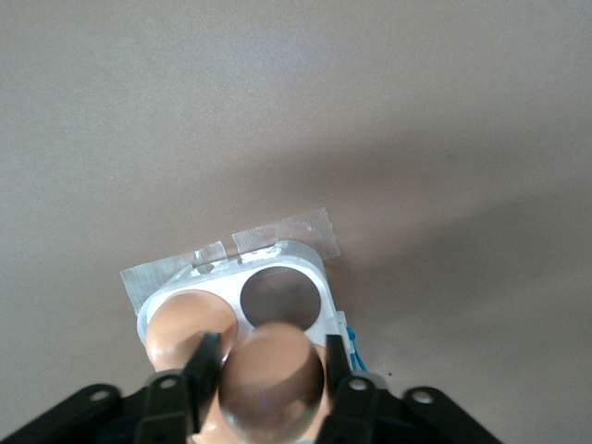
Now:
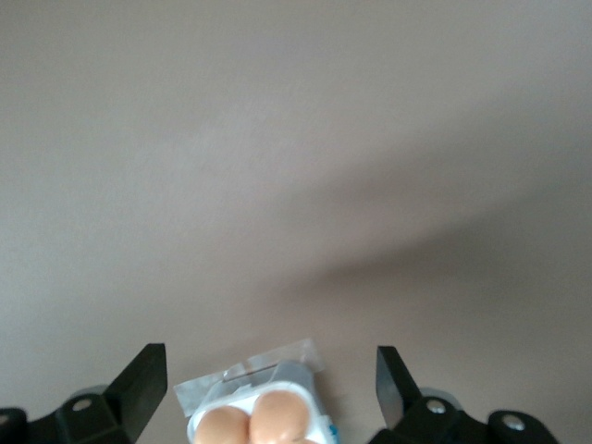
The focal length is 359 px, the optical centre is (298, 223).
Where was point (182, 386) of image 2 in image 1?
[133, 271]
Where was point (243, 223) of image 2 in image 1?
[245, 16]
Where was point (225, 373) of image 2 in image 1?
[197, 254]
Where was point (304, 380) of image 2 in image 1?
[315, 262]
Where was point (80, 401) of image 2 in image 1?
on the gripper
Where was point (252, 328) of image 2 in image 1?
[243, 188]
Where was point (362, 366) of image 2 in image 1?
[393, 252]
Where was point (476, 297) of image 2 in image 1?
[565, 159]
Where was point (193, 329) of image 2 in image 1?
[155, 185]
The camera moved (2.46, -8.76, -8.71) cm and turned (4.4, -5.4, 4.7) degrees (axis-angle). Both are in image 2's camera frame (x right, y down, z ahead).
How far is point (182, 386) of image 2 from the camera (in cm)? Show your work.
Same point in image 1: (133, 271)
Lens distortion: small
Corrected for the turn = (133, 271) rotated by (-4.4, 5.4, -4.7) degrees = (176, 309)
Disparity in y = 309 - 386 = -77 px
Pixels from centre = 309 - 223 = 86 px
Depth = (focal length * move down - pixels from centre * move ahead) / disparity = (359 * (-8.76) - 86 * (-8.71)) / (-77) = (-3144.84 - (-749.06)) / (-77) = -2395.78 / (-77) = 31.1 cm
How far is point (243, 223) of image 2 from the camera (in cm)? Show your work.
Same point in image 1: (245, 16)
Lens distortion: small
Corrected for the turn = (245, 16) rotated by (-4.4, 5.4, -4.7) degrees = (266, 57)
Disparity in y = 57 - 223 = -166 px
Pixels from centre = 57 - 223 = -166 px
Depth = (focal length * move down - pixels from centre * move ahead) / disparity = (359 * (-8.76) - (-166) * (-8.71)) / (-166) = (-3144.84 - 1445.86) / (-166) = -4590.7 / (-166) = 27.7 cm
